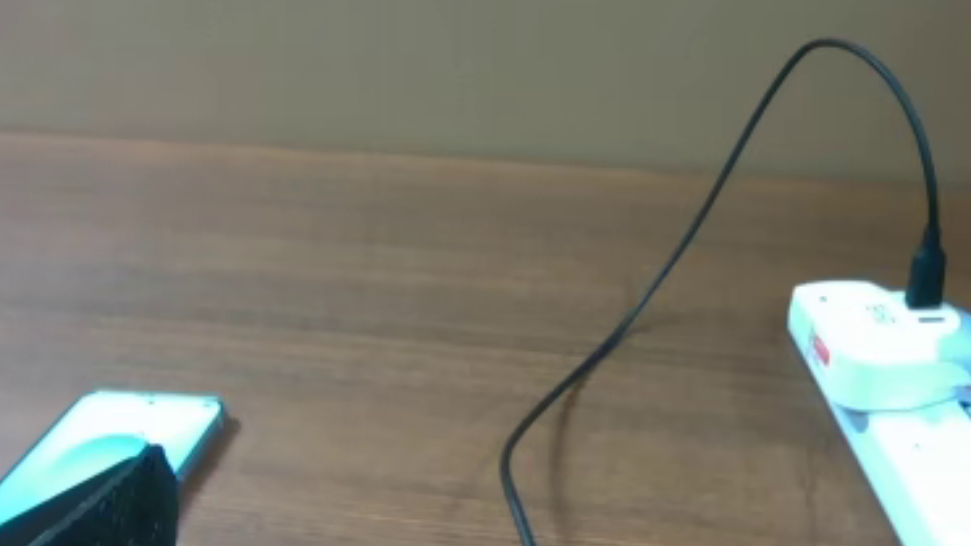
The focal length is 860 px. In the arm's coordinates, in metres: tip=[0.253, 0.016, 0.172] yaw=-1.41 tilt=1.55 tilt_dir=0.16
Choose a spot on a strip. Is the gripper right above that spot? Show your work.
Strip: at (943, 489)
Spot straight below the gripper: below the image
Gap right in the image ≈ 0.137 m
Gap up in the image ≈ 0.169 m
Image right, in the arm's axes = (cos(yaw), sin(yaw)) = (cos(-1.41), sin(-1.41)) = (0.160, -0.987)
Image up, in the arm's axes = (-sin(yaw), cos(yaw)) = (0.987, 0.160)
Move = gap right × image right + gap up × image up = 0.137 × (0.160, -0.987) + 0.169 × (0.987, 0.160) = (0.189, -0.108) m
Goal = tip + move = (0.253, 0.016) + (0.189, -0.108) = (0.442, -0.092) m
Distance to move = √(0.189² + (-0.108)²) = 0.218 m
Lined up (within 0.02 m)? 0.218 ≥ 0.02, so no
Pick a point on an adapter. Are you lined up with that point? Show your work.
Adapter: at (888, 342)
Spot straight below the gripper: below the image
Gap right in the image ≈ 0.126 m
Gap up in the image ≈ 0.220 m
Image right, in the arm's axes = (cos(yaw), sin(yaw)) = (cos(-1.41), sin(-1.41)) = (0.160, -0.987)
Image up, in the arm's axes = (-sin(yaw), cos(yaw)) = (0.987, 0.160)
Move = gap right × image right + gap up × image up = 0.126 × (0.160, -0.987) + 0.220 × (0.987, 0.160) = (0.237, -0.089) m
Goal = tip + move = (0.253, 0.016) + (0.237, -0.089) = (0.490, -0.073) m
Distance to move = √(0.237² + (-0.089)²) = 0.253 m
Lined up (within 0.02 m)? 0.253 ≥ 0.02, so no
